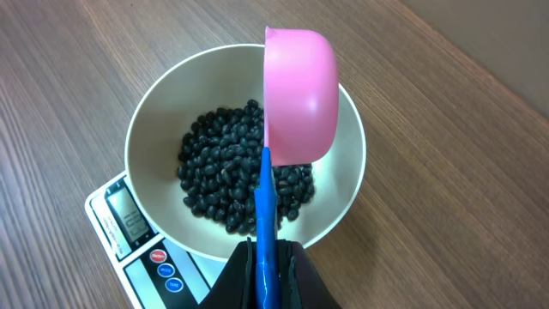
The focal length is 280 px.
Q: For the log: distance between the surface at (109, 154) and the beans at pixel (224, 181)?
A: 153 millimeters.
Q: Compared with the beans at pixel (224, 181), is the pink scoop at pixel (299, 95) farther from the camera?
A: No.
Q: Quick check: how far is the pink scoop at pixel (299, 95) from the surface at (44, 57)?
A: 382 millimeters.
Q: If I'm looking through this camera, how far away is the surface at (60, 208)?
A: 275 millimeters.
